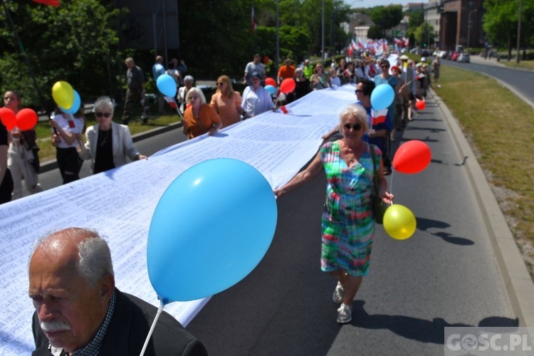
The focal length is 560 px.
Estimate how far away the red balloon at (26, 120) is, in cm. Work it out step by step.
Opposite edges: (26, 108), (26, 130)
Real span ≈ 26.1 cm
Span in pixels = 130 - 108 = 22 px
Depth = focal length · real span / span in pixels = 560 · 26.1 / 22 = 664.4 cm
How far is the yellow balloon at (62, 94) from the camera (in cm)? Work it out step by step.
Opposite edges: (62, 80), (62, 108)
Real span ≈ 30.3 cm
Span in pixels = 108 - 80 = 28 px
Depth = focal length · real span / span in pixels = 560 · 30.3 / 28 = 606.0 cm
